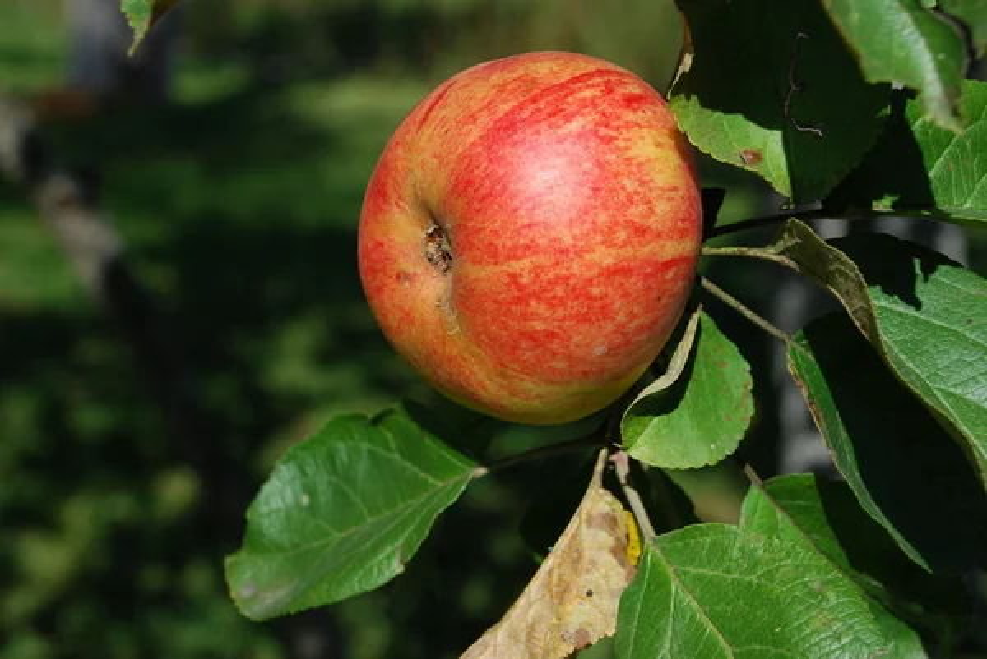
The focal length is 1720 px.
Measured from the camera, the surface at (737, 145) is 309 millimeters away.
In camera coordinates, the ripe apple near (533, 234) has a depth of 313 millimeters.
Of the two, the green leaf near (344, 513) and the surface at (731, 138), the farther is the green leaf near (344, 513).
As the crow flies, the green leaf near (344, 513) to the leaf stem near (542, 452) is 50 millimeters.
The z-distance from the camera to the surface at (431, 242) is 337 millimeters.
